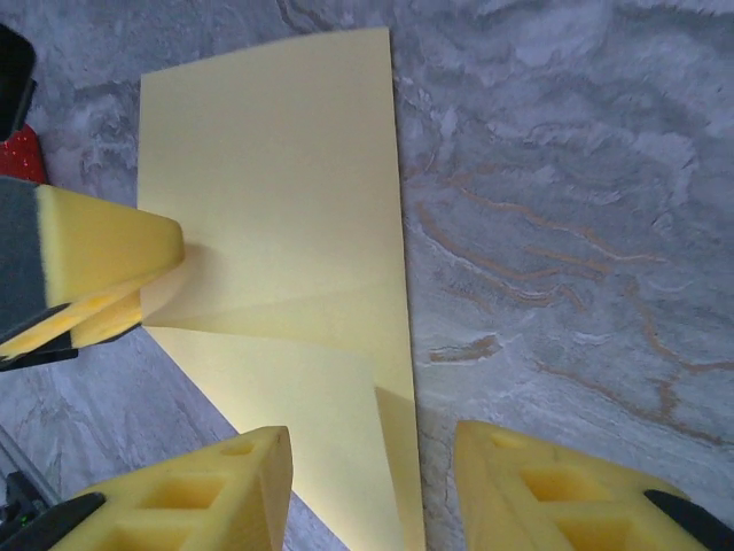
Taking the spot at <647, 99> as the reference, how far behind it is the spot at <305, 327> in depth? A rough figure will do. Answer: About 0.07m
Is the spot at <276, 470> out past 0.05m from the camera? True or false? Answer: True
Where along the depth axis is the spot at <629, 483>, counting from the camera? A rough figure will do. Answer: About 0.06m
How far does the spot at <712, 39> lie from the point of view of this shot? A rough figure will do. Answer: About 0.10m
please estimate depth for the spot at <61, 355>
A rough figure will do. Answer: About 0.18m
